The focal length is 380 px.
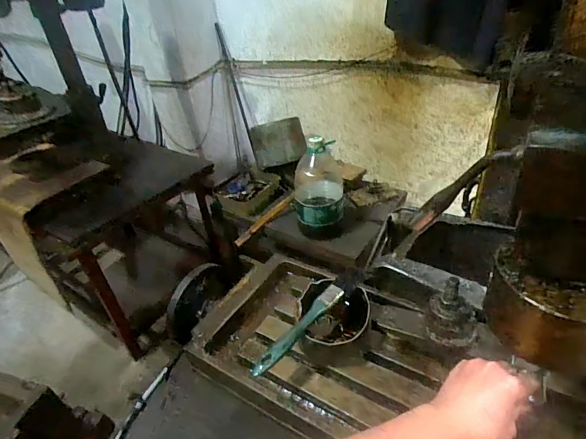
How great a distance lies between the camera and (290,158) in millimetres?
1705

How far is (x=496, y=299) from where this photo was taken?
1.260 feet

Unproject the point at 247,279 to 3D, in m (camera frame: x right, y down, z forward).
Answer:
(-0.082, 0.107, 0.681)

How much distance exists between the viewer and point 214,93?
79.06 inches

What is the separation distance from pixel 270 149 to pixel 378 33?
63.0 centimetres

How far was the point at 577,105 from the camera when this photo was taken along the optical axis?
241 mm

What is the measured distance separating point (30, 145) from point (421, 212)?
1.650 m

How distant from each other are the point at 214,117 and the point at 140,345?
1214 mm

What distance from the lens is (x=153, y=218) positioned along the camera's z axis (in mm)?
2045

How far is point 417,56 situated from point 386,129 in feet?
1.091

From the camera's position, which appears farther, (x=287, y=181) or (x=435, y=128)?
(x=287, y=181)

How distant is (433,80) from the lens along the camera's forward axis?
144.0 centimetres

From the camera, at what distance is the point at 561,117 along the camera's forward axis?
24.9 centimetres

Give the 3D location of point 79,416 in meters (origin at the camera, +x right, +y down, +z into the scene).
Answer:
(-0.394, 0.363, 0.704)

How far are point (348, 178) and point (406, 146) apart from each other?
29.0cm

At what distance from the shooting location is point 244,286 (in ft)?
2.216

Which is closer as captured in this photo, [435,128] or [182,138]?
[435,128]

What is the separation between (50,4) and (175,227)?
1378mm

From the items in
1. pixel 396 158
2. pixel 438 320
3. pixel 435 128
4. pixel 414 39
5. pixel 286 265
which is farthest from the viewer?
pixel 396 158

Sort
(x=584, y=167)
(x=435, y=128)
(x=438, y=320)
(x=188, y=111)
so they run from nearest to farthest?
(x=584, y=167) → (x=438, y=320) → (x=435, y=128) → (x=188, y=111)

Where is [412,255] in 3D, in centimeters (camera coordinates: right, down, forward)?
(26.0, 7.8, 83.2)

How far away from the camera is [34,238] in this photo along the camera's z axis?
4.535ft

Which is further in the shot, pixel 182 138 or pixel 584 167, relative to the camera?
pixel 182 138
